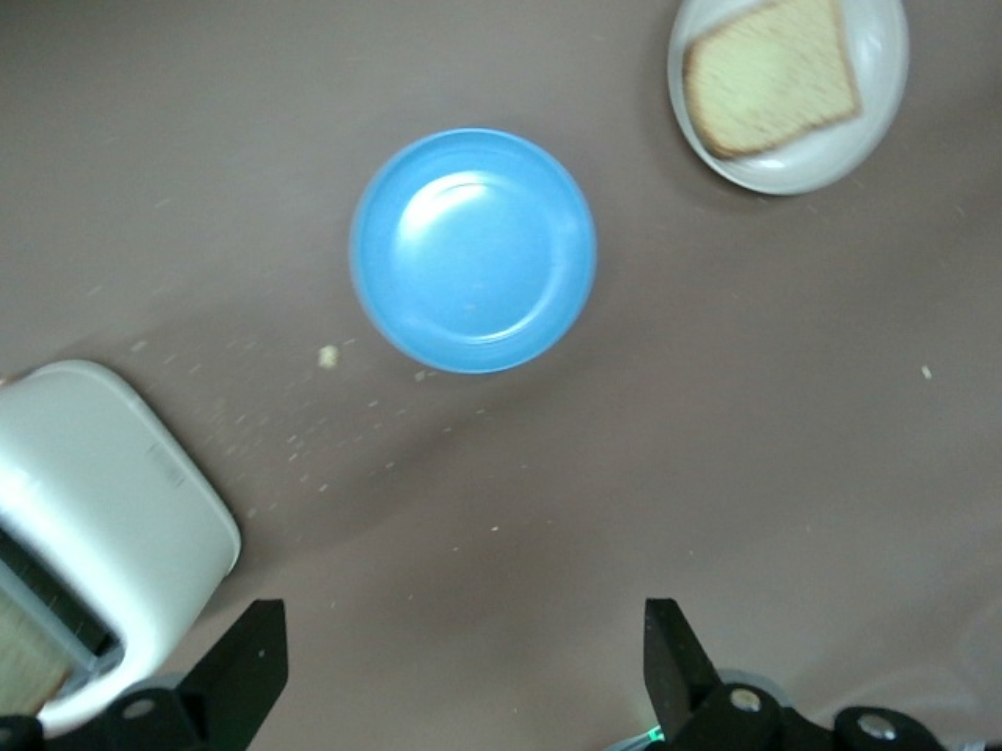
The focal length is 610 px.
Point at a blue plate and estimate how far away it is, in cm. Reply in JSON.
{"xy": [472, 230], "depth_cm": 51.3}
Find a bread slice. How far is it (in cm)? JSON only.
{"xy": [767, 77], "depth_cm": 49.7}
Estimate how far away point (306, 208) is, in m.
0.50
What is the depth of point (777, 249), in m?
0.55
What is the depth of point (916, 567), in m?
0.66
